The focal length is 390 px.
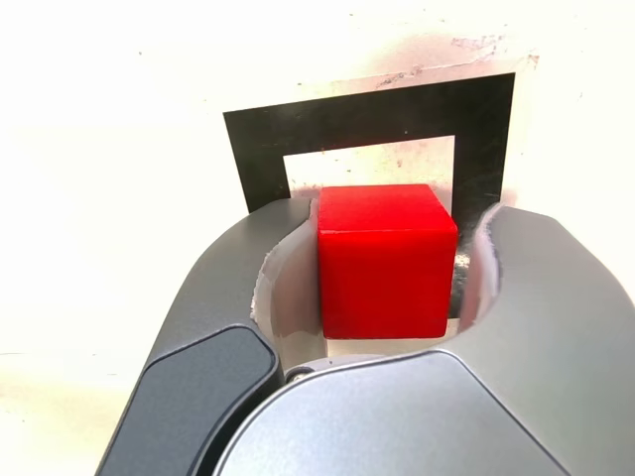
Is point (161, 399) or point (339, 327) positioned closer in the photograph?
point (161, 399)

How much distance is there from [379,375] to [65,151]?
144 millimetres

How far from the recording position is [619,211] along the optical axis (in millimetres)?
148

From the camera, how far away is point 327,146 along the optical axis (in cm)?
14.0

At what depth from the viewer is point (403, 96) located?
12.9 cm

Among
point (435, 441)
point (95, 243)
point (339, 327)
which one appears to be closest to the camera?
point (435, 441)

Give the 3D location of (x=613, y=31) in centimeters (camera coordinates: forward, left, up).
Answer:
(11.7, -9.1, 6.3)

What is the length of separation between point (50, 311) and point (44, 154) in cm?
8.6

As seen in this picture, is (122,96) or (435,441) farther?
(122,96)

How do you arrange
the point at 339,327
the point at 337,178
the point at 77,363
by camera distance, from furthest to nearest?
the point at 77,363
the point at 337,178
the point at 339,327

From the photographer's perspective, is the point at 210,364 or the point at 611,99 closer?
the point at 210,364

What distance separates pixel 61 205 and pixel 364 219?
0.414 ft

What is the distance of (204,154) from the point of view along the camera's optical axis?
0.469 ft

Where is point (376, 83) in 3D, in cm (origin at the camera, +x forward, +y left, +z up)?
(12.8, -2.0, 5.1)

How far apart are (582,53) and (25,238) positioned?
0.730 ft

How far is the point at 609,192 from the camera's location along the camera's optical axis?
14.4 cm

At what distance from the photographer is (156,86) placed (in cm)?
13.1

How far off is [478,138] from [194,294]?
0.358 feet

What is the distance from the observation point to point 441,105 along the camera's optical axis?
0.427 ft

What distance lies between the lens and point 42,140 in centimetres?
14.3

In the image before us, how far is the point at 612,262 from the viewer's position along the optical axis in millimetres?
161

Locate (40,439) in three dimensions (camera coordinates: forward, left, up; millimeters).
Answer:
(255, 182, -134)

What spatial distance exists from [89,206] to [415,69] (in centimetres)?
13.5
